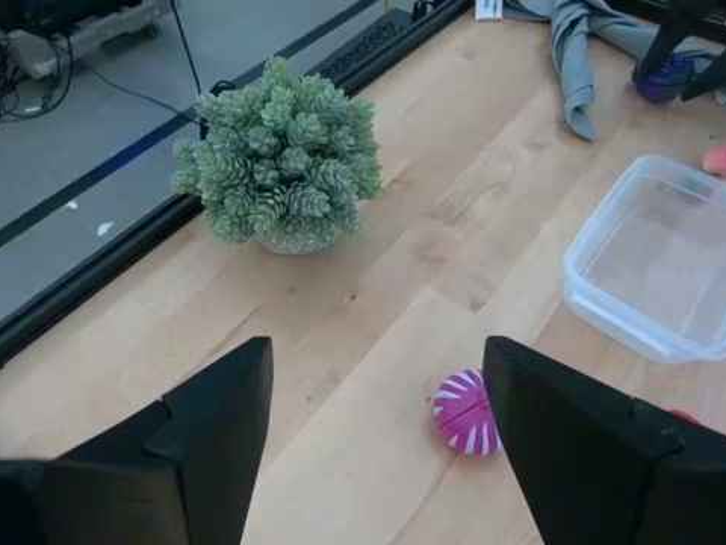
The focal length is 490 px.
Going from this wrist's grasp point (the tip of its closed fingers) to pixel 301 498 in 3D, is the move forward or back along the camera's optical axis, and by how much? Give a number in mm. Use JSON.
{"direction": "forward", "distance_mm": 198}

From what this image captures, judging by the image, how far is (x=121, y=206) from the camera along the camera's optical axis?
167.7cm

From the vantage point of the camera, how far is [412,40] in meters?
0.59

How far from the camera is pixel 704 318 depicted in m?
0.39

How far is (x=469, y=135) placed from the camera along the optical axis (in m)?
0.51

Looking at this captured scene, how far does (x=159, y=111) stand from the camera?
6.467 ft

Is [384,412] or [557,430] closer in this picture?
[557,430]

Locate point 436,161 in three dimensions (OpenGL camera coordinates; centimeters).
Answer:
(7.2, 11.0, -49.0)

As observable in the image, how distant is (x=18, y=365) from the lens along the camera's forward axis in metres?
0.35

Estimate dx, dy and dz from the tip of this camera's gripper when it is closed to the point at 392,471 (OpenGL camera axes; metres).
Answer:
(0.015, -0.110, -0.211)

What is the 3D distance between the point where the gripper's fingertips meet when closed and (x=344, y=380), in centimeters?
25.3

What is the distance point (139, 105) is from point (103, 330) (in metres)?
1.93

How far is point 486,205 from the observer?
1.502 ft

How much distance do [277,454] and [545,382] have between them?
27.6cm

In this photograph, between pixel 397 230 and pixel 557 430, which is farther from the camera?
pixel 397 230

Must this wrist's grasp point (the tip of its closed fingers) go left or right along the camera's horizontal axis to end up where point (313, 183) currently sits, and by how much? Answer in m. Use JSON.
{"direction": "left", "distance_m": 0.037}

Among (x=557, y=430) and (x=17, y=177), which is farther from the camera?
(x=17, y=177)

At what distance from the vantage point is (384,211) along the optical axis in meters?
0.45

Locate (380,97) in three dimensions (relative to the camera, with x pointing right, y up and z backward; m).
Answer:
(0.019, 0.195, -0.548)

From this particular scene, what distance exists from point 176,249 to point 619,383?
36.7cm

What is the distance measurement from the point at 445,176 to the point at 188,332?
0.28 m

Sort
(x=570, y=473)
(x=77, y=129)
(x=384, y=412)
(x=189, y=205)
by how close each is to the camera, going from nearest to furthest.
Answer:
(x=570, y=473) → (x=384, y=412) → (x=189, y=205) → (x=77, y=129)

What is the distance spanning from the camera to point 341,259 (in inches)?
16.43

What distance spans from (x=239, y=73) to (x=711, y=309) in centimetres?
209.4

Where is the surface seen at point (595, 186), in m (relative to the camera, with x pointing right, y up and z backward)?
(0.220, 0.081, -0.476)

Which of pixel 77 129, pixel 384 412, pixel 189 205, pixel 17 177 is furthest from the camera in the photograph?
pixel 77 129

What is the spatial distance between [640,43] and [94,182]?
1746 millimetres
